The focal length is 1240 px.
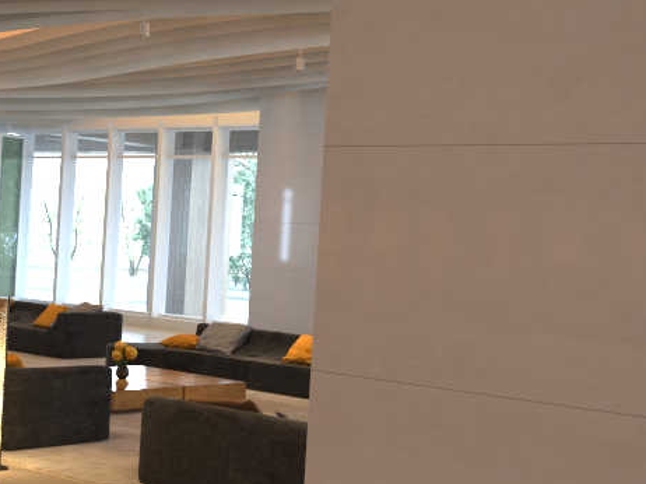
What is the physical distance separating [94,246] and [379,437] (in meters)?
20.5

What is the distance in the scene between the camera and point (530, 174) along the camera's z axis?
9.88 feet

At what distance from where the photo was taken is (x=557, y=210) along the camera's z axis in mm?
2956

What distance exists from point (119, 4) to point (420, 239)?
26.1 ft

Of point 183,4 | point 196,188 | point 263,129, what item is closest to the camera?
point 183,4

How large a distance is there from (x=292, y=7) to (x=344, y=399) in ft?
23.9

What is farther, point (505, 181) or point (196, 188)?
point (196, 188)

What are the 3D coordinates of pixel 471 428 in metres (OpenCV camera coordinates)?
(0.37, 0.47, 3.10)

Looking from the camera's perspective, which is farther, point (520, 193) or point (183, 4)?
point (183, 4)

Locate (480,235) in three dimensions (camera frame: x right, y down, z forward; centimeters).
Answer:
(40, -2, 310)

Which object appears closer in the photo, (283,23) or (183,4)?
(183,4)

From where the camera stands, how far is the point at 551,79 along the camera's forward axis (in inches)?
117

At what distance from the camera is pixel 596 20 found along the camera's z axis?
9.53 feet

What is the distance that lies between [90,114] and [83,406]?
11.9 metres

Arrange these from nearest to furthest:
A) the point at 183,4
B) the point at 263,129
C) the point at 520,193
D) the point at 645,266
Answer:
the point at 645,266
the point at 520,193
the point at 183,4
the point at 263,129

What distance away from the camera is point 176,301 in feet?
71.2

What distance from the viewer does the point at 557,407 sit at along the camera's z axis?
9.62 feet

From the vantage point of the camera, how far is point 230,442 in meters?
7.34

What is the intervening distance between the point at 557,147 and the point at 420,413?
0.78m

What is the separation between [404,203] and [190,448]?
4.61 metres

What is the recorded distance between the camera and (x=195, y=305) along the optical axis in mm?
21393

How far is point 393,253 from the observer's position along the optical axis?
3.29 metres

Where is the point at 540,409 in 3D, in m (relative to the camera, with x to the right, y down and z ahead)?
(0.53, 0.40, 2.96)
